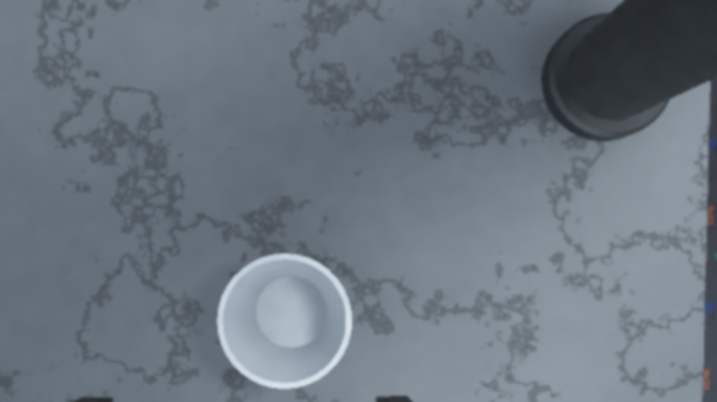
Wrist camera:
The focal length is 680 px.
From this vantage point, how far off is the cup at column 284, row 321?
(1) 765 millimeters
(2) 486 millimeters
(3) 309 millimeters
2
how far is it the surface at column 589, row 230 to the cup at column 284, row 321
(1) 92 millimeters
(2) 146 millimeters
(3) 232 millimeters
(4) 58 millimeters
3
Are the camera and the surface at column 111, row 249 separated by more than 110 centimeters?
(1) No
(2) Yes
1
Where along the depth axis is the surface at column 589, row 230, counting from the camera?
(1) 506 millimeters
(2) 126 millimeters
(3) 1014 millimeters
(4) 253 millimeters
1
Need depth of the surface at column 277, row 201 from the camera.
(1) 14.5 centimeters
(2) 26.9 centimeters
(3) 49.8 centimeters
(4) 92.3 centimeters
3
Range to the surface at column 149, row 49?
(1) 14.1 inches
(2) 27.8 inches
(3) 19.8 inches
3
